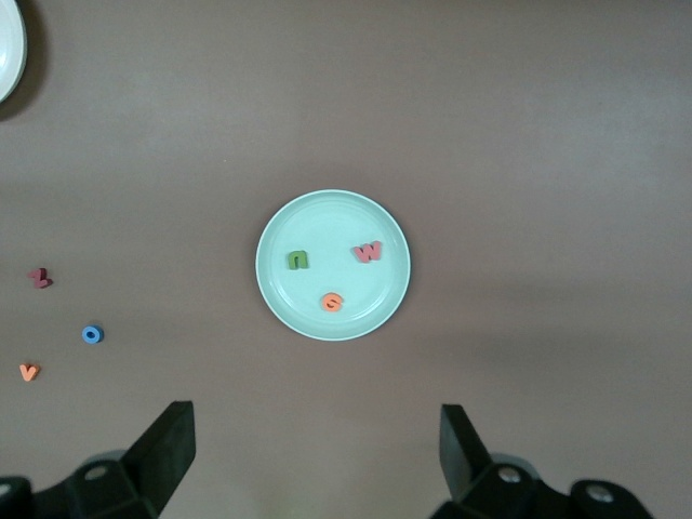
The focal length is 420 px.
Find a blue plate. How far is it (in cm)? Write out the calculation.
Position in the image: (332, 264)
Edge pixels: (255, 265), (410, 265)
Apparent span = 410 - 255 = 155 px
Actual span ~ 19.9 cm
Depth = focal length * actual span / apparent span = 420 * 19.9 / 155 = 53.9 cm
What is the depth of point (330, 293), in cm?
56.4
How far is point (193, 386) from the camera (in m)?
0.599
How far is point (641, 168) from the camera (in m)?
0.531
